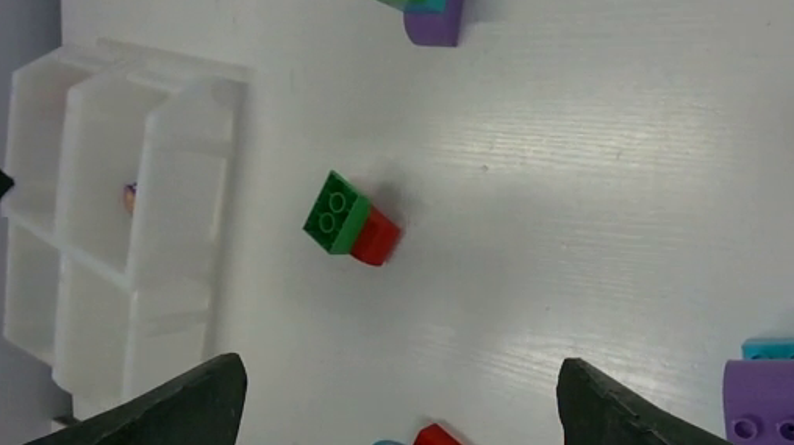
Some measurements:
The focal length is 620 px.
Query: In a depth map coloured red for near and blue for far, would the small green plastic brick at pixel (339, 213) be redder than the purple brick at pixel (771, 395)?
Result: no
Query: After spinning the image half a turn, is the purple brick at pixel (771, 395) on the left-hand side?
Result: yes
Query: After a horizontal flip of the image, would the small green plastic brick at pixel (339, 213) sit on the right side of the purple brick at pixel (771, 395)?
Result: yes
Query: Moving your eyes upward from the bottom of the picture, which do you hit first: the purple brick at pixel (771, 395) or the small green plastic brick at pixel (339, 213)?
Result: the purple brick
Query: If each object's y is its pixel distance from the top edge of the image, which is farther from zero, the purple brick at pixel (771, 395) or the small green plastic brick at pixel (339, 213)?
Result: the purple brick
